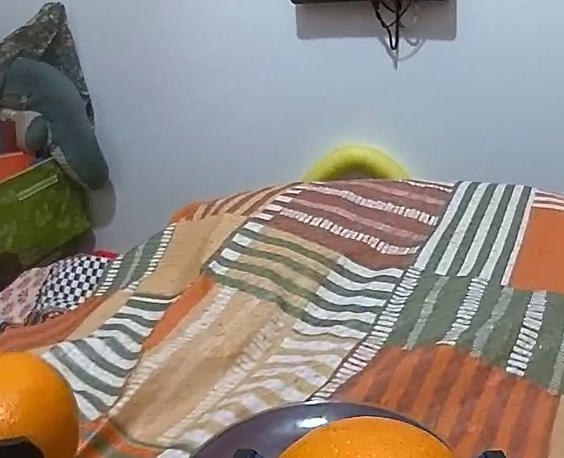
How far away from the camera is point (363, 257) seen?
0.545 m

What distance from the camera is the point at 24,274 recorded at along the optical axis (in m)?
1.089

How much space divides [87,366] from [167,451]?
179mm

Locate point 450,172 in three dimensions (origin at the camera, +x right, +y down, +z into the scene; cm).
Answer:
(43.9, -16.3, 126.9)

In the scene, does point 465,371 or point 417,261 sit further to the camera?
point 417,261

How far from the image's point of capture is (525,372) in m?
0.363

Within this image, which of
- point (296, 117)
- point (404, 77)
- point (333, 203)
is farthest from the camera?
point (296, 117)

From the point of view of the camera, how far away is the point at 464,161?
124.4cm

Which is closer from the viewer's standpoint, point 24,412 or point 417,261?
point 24,412

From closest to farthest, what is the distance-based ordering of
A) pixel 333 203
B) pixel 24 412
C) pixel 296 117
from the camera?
1. pixel 24 412
2. pixel 333 203
3. pixel 296 117

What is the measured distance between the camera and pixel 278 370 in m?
0.409

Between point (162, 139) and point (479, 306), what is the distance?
1.309 metres

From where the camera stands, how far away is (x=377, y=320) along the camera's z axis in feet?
1.491

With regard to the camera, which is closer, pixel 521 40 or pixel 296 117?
pixel 521 40

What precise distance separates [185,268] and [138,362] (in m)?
0.175

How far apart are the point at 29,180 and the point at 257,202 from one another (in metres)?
1.164

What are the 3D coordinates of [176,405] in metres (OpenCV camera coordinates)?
(-0.092, 0.144, 0.394)

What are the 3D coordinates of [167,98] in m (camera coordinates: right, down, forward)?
(-0.362, -0.417, 1.495)

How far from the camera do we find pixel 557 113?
1103mm

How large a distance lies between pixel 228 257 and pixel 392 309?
0.188 m

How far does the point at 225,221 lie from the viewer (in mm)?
598

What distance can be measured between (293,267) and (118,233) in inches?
54.71

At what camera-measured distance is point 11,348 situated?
48.2cm
